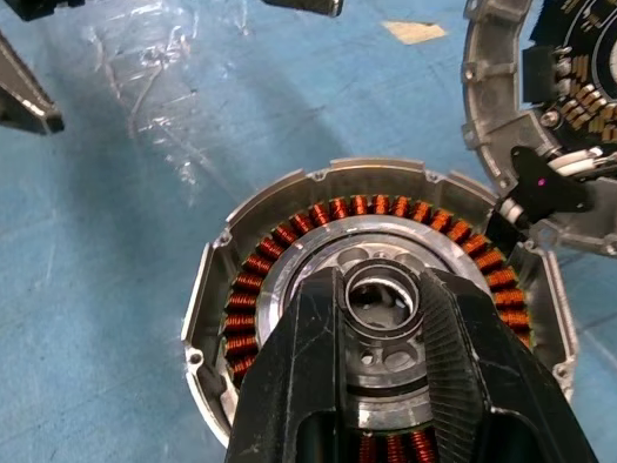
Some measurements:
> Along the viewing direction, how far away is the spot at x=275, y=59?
Depth: 9.5 inches.
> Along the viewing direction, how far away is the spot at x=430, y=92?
Depth: 8.3 inches.
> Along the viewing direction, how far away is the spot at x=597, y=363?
Depth: 5.1 inches.
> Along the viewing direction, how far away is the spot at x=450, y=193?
Depth: 5.1 inches.
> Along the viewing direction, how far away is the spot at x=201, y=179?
Depth: 7.6 inches.
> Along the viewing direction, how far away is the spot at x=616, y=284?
Depth: 5.6 inches.
